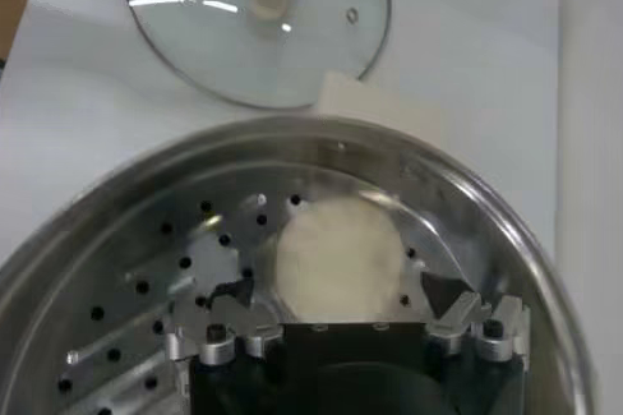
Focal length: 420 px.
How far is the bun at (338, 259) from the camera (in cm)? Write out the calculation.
Real size ≈ 8.2 cm
Endpoints: (275, 259), (406, 259)
Size in the image = 406 − 275 = 131 px
Distance from the camera = focal length × real size / size in the image = 420 × 8.2 / 131 = 26.3 cm
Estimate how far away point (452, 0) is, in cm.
51.5
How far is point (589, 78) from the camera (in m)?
0.515
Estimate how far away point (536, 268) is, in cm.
24.4
